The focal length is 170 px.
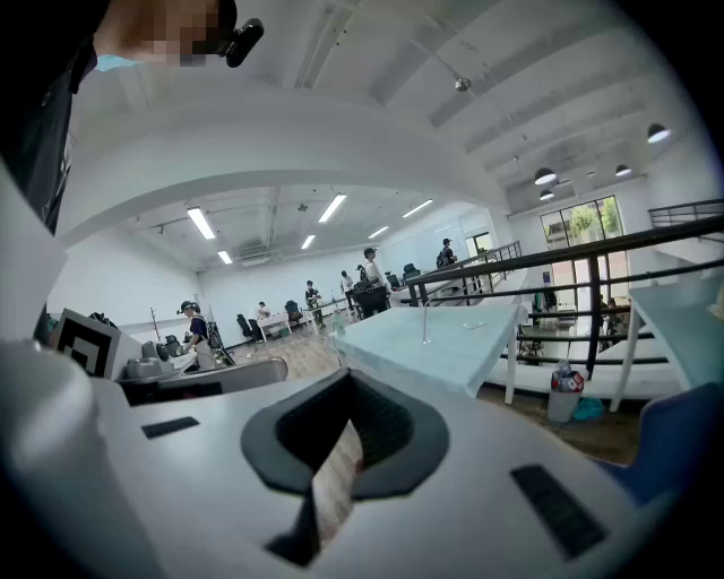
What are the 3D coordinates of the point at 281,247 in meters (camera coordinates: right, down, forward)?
(-2.550, -1.467, 5.650)

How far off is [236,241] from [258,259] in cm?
102.4

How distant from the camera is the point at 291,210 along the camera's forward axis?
4061 millimetres

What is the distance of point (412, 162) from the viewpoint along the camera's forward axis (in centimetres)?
185.0

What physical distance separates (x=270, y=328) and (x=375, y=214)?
5.347m

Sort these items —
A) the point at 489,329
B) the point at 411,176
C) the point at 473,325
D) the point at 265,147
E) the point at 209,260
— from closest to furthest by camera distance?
the point at 489,329 < the point at 473,325 < the point at 265,147 < the point at 411,176 < the point at 209,260

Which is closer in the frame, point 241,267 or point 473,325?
point 473,325

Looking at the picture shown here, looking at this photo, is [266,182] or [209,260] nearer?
[266,182]

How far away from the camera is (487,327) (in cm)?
70.7

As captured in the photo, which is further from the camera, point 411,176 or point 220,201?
point 220,201

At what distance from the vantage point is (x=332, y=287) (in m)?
6.551

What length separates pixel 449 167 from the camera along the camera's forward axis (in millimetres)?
2398

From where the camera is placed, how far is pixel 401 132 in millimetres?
1857

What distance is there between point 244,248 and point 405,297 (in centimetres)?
540.0

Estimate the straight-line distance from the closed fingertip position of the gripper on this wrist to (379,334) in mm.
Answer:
1076

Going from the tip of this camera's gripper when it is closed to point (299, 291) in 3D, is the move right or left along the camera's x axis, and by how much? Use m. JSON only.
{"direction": "left", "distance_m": 2.008}

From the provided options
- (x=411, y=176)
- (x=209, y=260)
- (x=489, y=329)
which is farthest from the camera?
(x=209, y=260)

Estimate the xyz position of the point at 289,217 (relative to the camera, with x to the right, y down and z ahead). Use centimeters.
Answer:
(-179.6, -197.9, 438.1)

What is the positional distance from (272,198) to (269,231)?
5.351ft

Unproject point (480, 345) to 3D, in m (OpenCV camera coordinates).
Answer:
(0.523, 0.235, 0.591)

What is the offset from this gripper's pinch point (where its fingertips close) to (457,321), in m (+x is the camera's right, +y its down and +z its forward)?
(0.625, 0.144, 0.808)

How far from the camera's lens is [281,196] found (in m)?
3.427

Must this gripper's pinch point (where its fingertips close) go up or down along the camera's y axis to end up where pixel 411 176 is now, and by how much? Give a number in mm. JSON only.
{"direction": "up", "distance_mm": 1404}

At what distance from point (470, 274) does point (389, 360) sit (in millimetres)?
974

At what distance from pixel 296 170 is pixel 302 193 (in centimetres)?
293.5

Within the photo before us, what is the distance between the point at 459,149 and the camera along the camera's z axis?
2.913 metres

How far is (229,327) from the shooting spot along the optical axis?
16.749ft
